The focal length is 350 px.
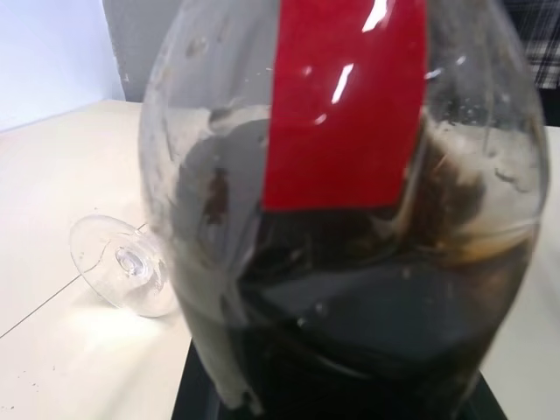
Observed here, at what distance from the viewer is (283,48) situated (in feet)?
0.363

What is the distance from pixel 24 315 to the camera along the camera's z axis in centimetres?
21.7

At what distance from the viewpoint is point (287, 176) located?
0.358 ft

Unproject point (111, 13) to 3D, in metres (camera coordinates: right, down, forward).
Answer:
(-0.320, -0.379, 0.652)

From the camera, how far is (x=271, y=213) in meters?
0.109

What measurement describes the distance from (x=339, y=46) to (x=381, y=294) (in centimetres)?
7.7

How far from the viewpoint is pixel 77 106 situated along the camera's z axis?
25.75 inches

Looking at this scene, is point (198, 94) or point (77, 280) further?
point (77, 280)

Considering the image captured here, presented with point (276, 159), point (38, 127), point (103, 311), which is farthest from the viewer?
point (38, 127)

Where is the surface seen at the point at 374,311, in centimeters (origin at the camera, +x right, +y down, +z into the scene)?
(2.7, 2.9, 10.0)

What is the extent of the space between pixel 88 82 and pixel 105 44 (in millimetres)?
84

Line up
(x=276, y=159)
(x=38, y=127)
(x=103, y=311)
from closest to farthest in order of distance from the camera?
(x=276, y=159)
(x=103, y=311)
(x=38, y=127)

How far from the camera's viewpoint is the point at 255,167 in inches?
4.41

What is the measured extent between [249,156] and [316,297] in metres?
0.049

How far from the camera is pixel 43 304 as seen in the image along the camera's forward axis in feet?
0.743

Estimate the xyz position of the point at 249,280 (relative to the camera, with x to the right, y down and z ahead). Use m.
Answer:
(-0.009, 0.021, 0.104)

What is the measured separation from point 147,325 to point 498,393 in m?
0.193

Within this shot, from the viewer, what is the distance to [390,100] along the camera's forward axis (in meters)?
0.111

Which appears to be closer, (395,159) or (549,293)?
(395,159)

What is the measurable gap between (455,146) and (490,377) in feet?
0.411

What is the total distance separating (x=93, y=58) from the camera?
655 mm

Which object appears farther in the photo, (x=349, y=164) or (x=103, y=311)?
(x=103, y=311)
